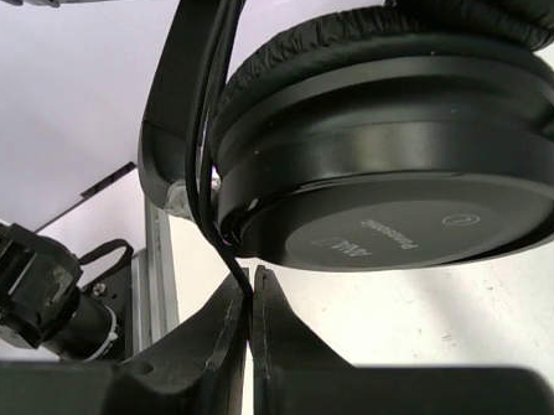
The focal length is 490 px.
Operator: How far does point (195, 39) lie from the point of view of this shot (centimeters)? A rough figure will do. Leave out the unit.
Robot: 20
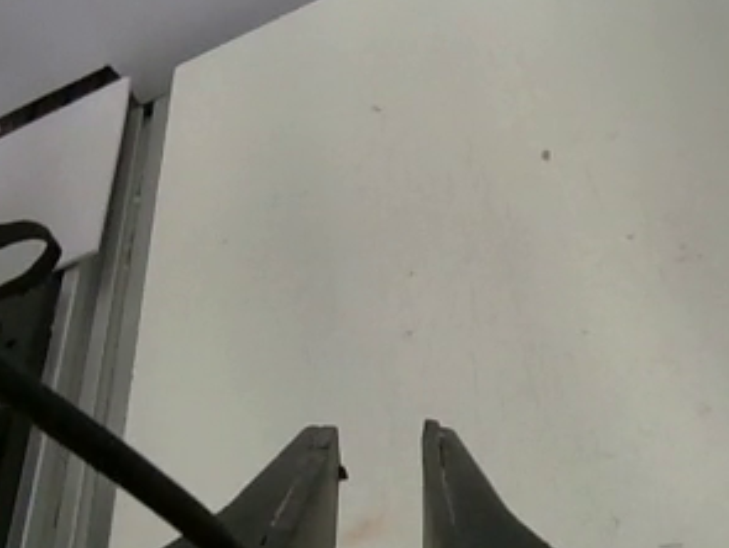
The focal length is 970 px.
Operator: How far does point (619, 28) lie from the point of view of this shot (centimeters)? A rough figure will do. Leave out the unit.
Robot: 47
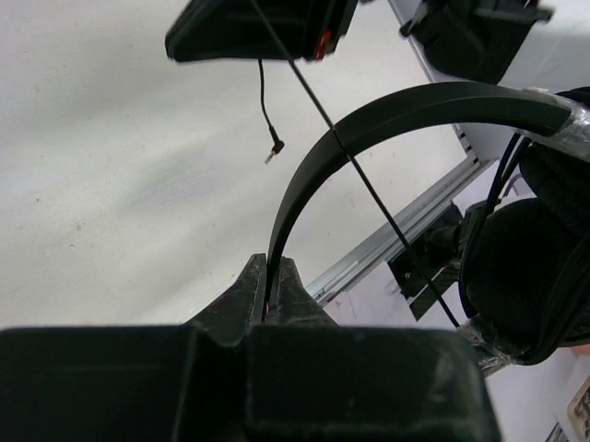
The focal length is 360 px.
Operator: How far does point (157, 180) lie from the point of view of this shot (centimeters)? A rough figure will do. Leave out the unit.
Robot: 42
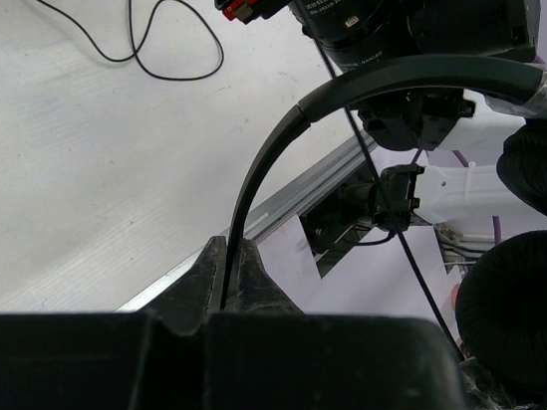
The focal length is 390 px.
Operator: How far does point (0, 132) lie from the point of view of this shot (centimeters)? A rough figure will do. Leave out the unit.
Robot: 32
